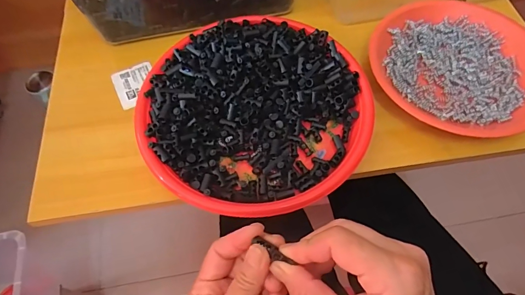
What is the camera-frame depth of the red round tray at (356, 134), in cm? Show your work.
Edges: (134, 116), (374, 116)
True size across the line of sight ≈ 25.0 cm
Size in the image = 374 - 134 = 240 px
Focal length ≈ 360 px
Distance from the camera = focal length * true size / size in the image = 360 * 25.0 / 240 = 37.5 cm
